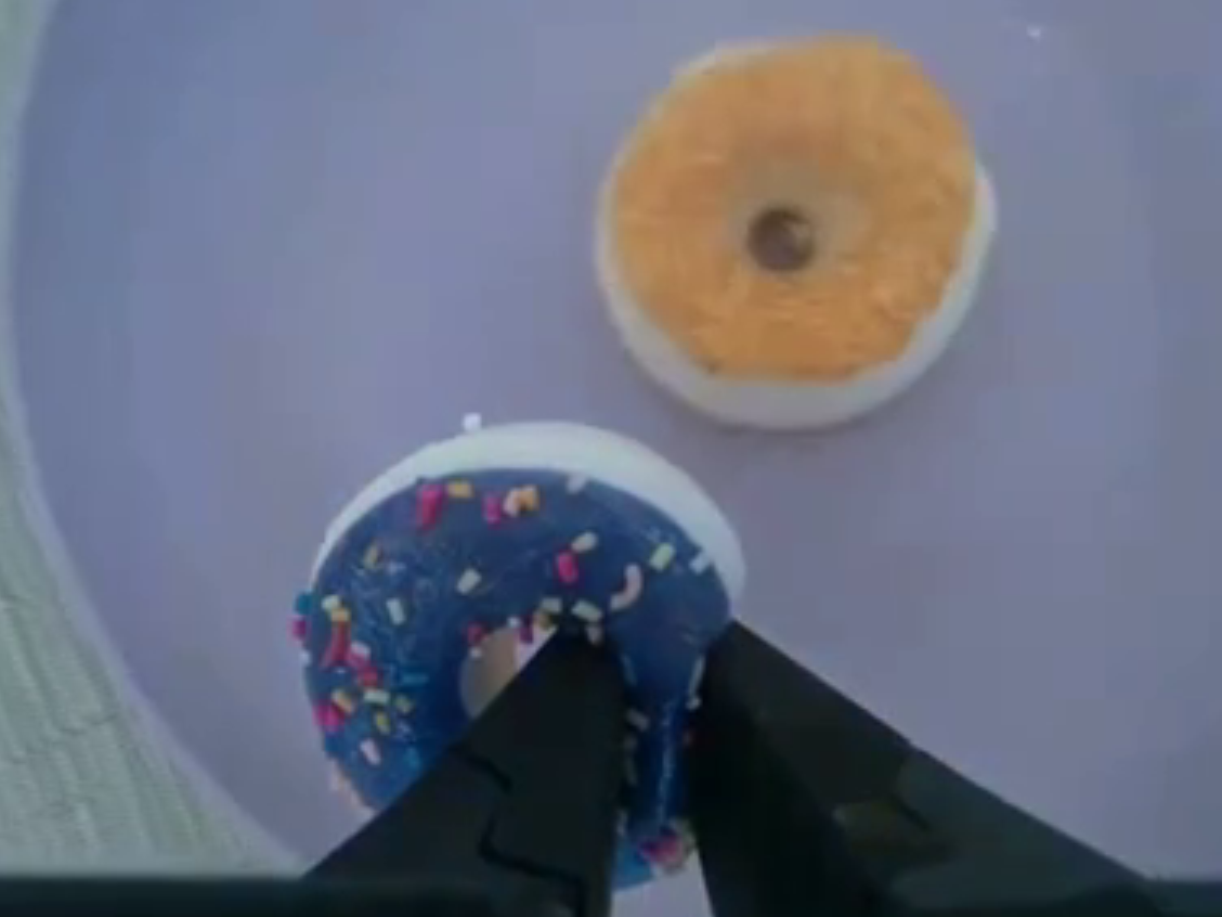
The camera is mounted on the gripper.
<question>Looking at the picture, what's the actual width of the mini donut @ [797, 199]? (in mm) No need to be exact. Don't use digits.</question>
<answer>forty-nine millimetres</answer>
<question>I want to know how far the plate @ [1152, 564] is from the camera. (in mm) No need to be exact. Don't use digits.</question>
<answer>one hundred forty millimetres</answer>
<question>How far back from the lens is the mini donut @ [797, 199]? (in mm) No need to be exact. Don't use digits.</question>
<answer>one hundred thirty millimetres</answer>
